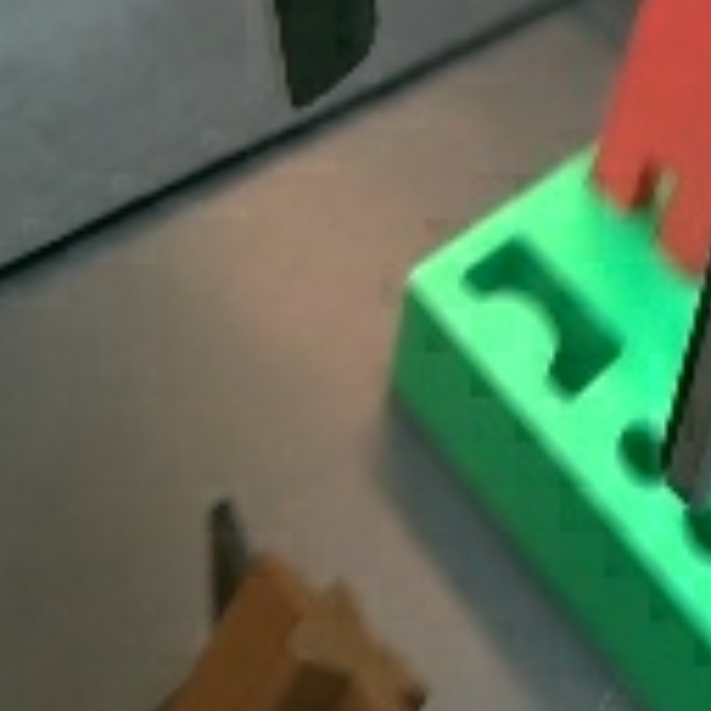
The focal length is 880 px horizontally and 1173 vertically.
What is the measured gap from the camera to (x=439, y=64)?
1.700 ft

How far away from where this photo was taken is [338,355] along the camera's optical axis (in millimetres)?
392

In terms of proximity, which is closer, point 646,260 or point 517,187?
point 646,260

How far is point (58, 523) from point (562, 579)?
0.190m

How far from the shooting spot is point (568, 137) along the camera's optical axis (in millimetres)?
500

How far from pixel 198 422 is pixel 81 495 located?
5.0 cm

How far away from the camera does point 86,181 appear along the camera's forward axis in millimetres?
405

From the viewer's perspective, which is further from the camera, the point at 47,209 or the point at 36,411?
the point at 47,209

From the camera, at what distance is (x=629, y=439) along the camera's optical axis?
0.330 metres

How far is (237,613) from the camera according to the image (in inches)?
8.65

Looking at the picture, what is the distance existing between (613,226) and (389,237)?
11.1 centimetres

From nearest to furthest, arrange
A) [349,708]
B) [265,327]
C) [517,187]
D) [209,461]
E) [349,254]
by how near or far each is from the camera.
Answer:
[349,708] < [209,461] < [265,327] < [349,254] < [517,187]

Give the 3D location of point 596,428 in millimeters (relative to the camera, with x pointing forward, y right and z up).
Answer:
(321, 91, -21)

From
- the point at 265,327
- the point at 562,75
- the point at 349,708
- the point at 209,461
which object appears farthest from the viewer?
the point at 562,75

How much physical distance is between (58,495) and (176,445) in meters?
0.045

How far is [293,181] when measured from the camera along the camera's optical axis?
449mm

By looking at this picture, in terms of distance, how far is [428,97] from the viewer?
1.642 feet

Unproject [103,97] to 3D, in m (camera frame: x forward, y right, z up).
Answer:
(0.411, -0.112, 0.087)

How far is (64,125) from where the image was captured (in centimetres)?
40.1

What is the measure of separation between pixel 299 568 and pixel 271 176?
172 millimetres

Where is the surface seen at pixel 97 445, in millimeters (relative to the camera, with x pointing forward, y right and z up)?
(354, -99, -27)

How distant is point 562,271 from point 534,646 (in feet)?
0.388

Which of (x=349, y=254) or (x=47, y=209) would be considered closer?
(x=47, y=209)
